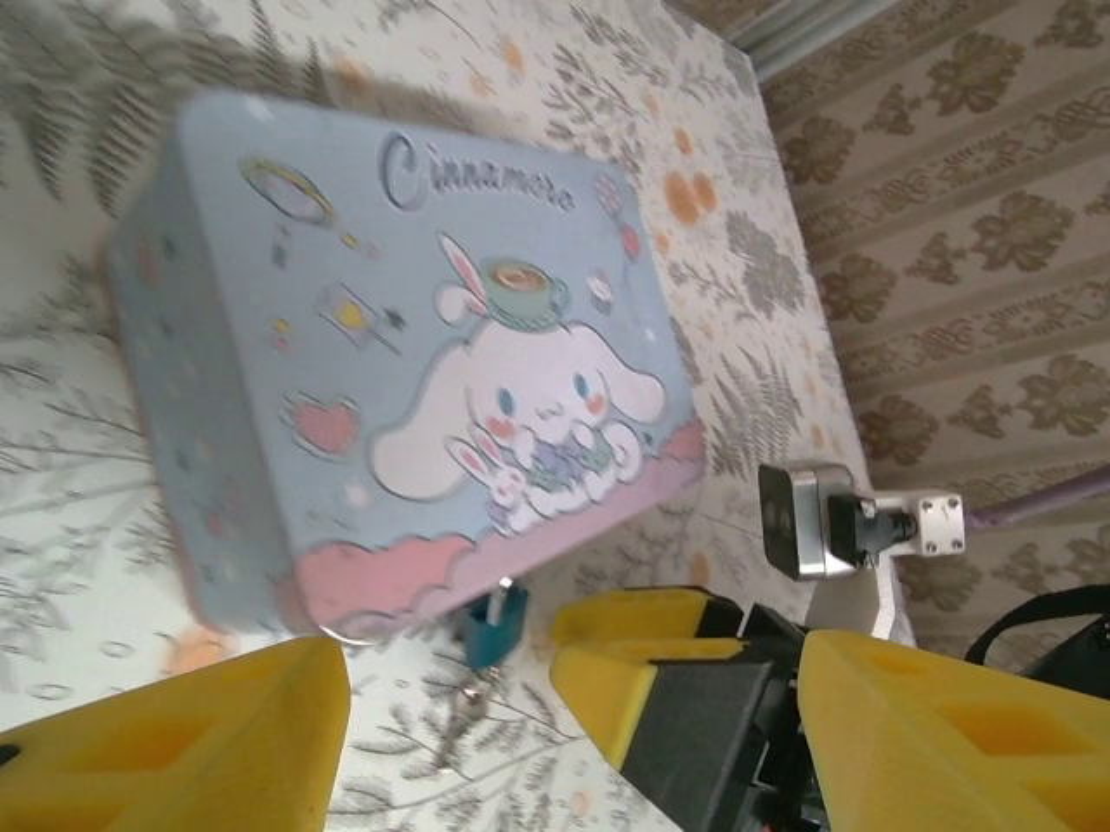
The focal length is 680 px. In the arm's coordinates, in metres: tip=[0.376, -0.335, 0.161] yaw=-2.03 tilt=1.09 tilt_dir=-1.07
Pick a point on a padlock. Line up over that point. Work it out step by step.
Padlock: pixel (489, 626)
Spot straight below the gripper: (190, 673)
Gap right in the image ≈ 0.087 m
Gap up in the image ≈ 0.014 m
Image right, in the arm's axes = (cos(yaw), sin(yaw)) = (cos(-2.03), sin(-2.03)) = (-0.443, -0.896)
Image up, in the arm's axes = (-sin(yaw), cos(yaw)) = (0.896, -0.443)
Move = gap right × image right + gap up × image up = 0.087 × (-0.443, -0.896) + 0.014 × (0.896, -0.443) = (-0.026, -0.084) m
New position = tip + move = (0.376, -0.335) + (-0.026, -0.084) = (0.350, -0.419) m
Length of the move = √((-0.026)² + (-0.084)²) = 0.088 m
Lined up before the move (within 0.02 m)? 0.088 ≥ 0.02, so no
